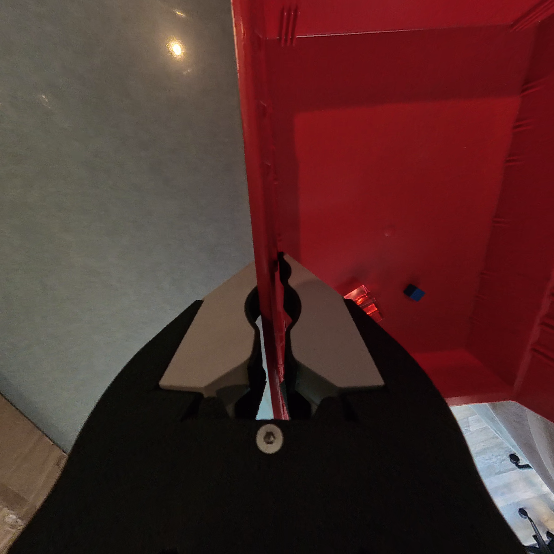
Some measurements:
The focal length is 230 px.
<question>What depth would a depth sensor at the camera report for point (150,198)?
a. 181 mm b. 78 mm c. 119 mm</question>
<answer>a</answer>
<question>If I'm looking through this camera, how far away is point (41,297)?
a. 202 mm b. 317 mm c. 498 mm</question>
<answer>a</answer>
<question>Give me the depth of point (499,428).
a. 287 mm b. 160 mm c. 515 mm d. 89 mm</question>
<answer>a</answer>
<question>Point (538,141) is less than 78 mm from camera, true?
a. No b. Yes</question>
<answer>a</answer>
